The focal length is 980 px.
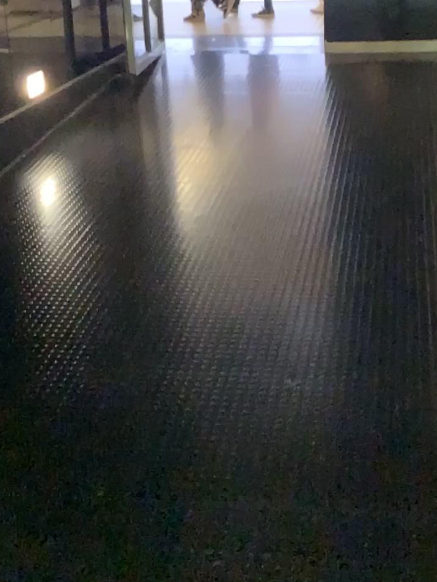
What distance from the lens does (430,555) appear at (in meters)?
2.34

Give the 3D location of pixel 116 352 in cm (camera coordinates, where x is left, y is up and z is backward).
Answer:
(34, -20, -333)

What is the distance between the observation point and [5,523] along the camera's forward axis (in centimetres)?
255

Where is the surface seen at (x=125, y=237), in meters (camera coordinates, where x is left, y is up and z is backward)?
(0.40, 0.23, -4.29)

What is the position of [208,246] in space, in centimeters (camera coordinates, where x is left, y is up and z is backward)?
(4, 19, -414)

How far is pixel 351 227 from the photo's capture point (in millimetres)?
4209

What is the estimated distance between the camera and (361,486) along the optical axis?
260 centimetres

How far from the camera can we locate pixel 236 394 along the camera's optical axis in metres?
3.04

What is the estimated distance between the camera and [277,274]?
12.5ft

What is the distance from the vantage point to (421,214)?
14.1ft

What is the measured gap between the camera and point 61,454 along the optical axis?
9.21 feet

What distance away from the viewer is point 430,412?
9.44ft
